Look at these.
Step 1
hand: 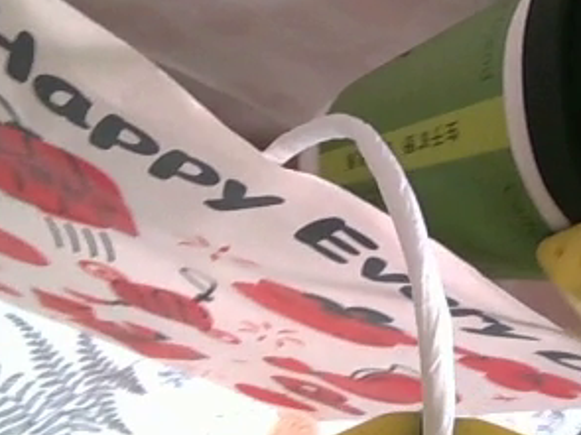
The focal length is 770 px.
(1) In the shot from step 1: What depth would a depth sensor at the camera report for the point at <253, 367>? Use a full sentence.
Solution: The point at <253, 367> appears at a camera distance of 32.0 centimetres.
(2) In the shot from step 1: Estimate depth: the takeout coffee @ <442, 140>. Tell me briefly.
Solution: The takeout coffee @ <442, 140> is at a depth of 17.7 centimetres.
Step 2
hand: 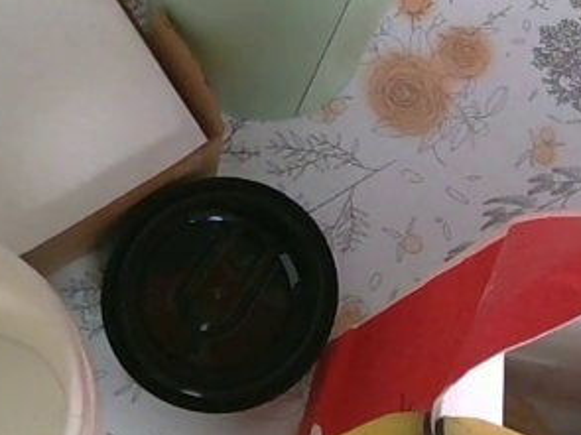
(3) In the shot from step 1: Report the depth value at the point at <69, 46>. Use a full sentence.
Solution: The distance from the camera to the point at <69, 46> is 13.6 centimetres.
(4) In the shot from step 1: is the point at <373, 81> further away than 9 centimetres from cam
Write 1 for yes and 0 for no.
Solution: 1
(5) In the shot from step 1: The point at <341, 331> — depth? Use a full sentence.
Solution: The point at <341, 331> has a depth from the camera of 22.9 centimetres.
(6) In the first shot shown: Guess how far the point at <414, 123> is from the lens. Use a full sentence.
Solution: Along the camera's viewing axis, the point at <414, 123> is 18.8 centimetres out.
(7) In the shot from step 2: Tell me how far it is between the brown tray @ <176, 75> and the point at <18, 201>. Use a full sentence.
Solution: The direct distance between the brown tray @ <176, 75> and the point at <18, 201> works out to 7.7 centimetres.
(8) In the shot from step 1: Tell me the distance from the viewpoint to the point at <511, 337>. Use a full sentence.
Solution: The point at <511, 337> appears at a camera distance of 17.0 centimetres.
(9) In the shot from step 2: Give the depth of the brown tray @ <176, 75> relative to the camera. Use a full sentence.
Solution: Looking through the camera, the brown tray @ <176, 75> is about 32.2 centimetres away.
